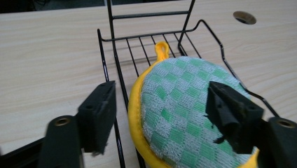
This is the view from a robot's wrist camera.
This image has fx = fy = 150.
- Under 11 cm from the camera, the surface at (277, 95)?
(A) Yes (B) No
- B
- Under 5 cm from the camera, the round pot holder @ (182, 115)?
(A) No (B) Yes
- A
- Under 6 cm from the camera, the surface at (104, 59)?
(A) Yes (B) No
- B
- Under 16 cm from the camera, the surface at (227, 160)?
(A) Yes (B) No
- A
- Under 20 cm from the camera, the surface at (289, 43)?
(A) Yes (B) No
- B
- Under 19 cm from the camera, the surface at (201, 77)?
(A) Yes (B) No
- A
